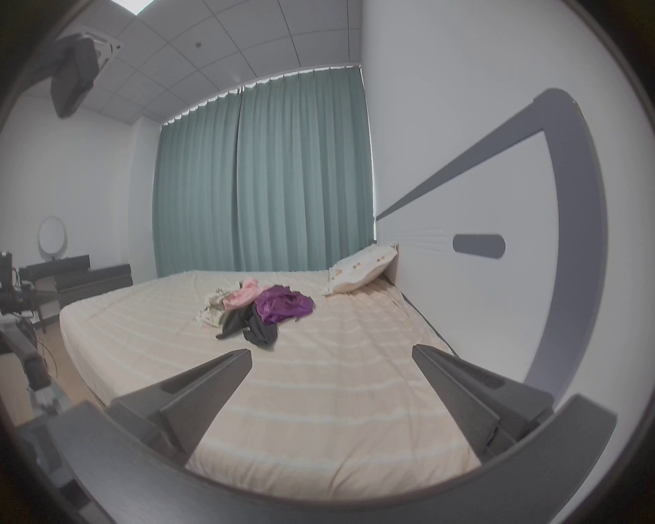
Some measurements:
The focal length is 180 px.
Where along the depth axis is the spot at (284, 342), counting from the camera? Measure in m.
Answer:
0.472 m.
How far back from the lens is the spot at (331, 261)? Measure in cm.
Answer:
192.8 cm.
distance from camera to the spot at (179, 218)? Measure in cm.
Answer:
205.2 cm.
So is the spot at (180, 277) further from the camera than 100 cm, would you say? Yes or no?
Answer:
Yes.
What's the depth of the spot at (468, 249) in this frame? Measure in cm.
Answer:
29.7 cm.
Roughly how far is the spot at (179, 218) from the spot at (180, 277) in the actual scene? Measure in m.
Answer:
1.253 m.
